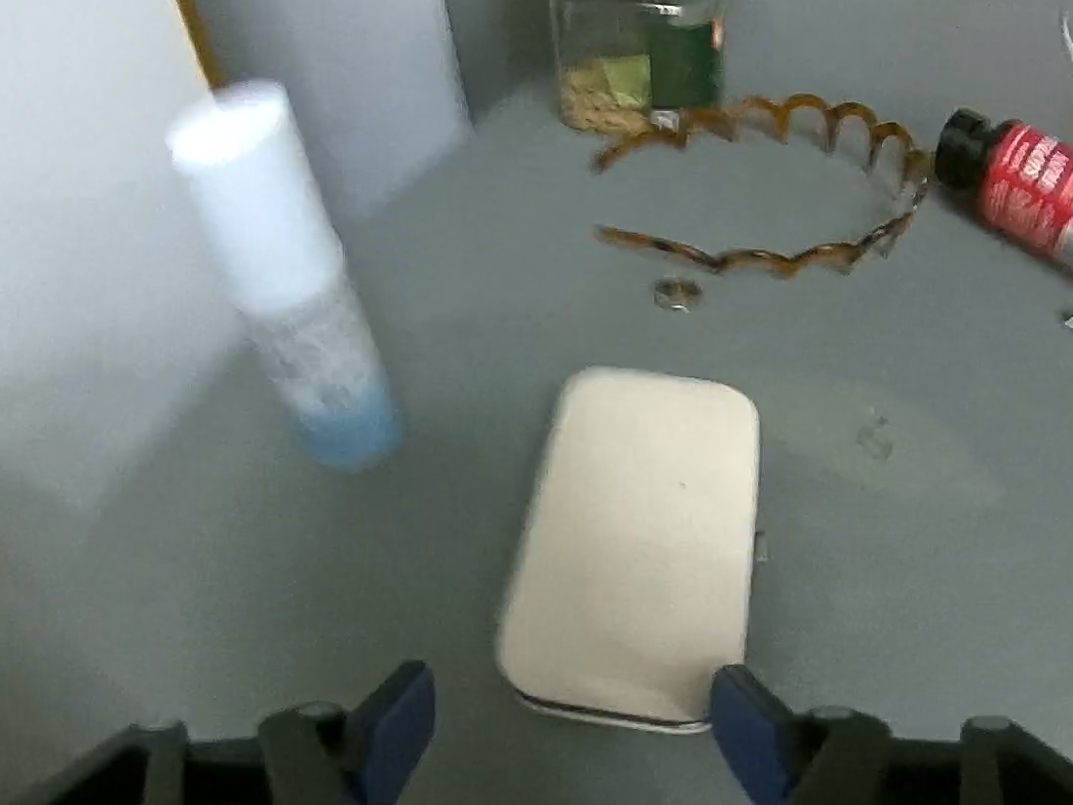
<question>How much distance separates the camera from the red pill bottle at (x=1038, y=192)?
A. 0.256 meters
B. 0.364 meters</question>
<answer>A.</answer>
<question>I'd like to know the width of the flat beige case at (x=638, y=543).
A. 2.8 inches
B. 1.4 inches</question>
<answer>A.</answer>
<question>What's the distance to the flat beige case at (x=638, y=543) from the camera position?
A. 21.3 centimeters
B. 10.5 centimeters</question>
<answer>A.</answer>
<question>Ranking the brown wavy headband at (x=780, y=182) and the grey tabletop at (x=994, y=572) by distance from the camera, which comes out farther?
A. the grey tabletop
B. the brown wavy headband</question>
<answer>B.</answer>
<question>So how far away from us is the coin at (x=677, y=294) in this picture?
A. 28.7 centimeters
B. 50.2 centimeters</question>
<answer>A.</answer>
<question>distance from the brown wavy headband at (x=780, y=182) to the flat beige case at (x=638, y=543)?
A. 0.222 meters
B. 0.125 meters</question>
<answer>A.</answer>
